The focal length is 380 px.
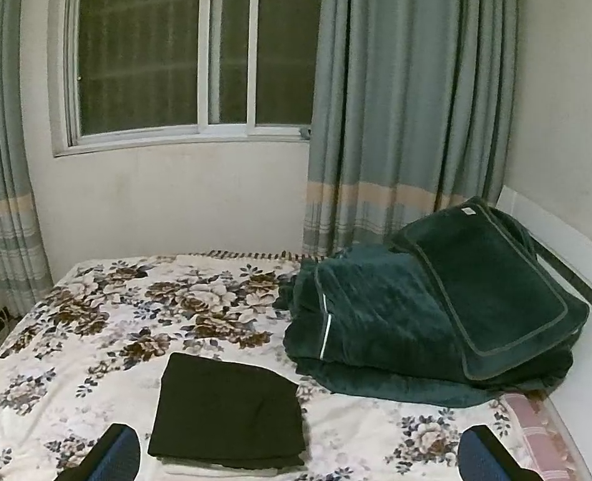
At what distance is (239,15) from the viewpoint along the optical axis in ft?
6.201

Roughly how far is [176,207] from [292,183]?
25.86 inches

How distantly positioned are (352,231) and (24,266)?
6.548 feet

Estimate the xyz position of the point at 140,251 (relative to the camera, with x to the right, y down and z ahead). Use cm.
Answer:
(-91.8, 4.3, 223.6)

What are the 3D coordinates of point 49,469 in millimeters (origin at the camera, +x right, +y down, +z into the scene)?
(-524, 444, 605)

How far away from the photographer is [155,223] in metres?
2.186

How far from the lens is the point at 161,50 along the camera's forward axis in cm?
191.6

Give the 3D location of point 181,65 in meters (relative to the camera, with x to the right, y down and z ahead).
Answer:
(-0.617, -0.968, 1.960)

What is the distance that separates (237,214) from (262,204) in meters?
0.146

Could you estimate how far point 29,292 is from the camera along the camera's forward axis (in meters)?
2.111

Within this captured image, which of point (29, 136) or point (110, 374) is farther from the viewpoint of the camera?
point (29, 136)

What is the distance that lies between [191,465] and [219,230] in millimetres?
1638

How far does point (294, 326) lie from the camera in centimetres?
109.4

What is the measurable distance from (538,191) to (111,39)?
7.504ft

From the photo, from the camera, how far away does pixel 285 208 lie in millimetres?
2203

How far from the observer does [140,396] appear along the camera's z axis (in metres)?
0.854

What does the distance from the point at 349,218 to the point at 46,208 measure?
71.06 inches

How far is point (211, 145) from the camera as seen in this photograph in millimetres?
2073

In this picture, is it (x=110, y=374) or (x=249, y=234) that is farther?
(x=249, y=234)

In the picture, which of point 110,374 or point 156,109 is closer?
point 110,374

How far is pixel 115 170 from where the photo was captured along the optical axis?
2048mm
